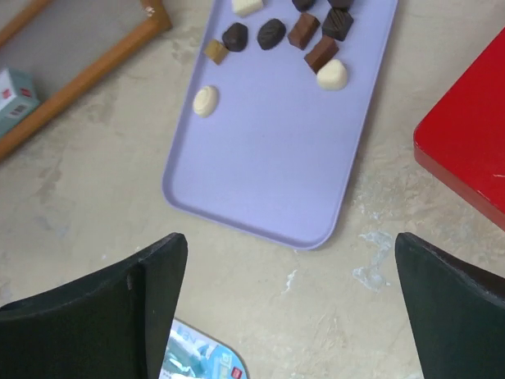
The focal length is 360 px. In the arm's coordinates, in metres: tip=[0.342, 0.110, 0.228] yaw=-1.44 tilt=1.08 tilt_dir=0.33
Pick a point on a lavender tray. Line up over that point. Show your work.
Lavender tray: pixel (257, 171)
Where the gripper would land: (371, 248)
Offset right in the picture ≈ -0.121 m
Offset up in the picture ≈ 0.086 m
Picture right, in the arm's axes = (cos(yaw), sin(yaw)) = (cos(-1.44), sin(-1.44)) = (0.130, -0.991)
Picture up, in the arm's axes = (-sin(yaw), cos(yaw)) = (0.991, 0.130)
Move = offset right × picture right + offset up × picture up = -0.121 × (0.130, -0.991) + 0.086 × (0.991, 0.130) = (0.069, 0.131) m
Target = tip + move = (0.342, 0.110) + (0.069, 0.131) = (0.411, 0.241) m
Distance to move = √(0.069² + 0.131²) = 0.148 m
Already lined up (within 0.02 m)? 0.148 ≥ 0.02, so no
